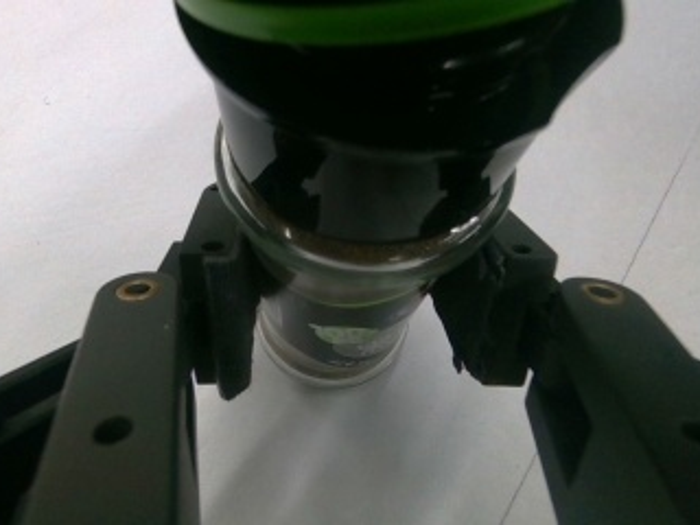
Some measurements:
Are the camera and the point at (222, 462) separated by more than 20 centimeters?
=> No.
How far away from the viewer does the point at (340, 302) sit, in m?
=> ~0.065 meters.
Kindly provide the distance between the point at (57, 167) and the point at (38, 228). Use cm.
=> ~2.4 centimeters.
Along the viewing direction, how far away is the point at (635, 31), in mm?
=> ~204 millimeters.
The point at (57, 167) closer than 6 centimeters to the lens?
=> No.
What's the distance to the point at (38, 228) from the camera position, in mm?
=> ~142 millimeters.
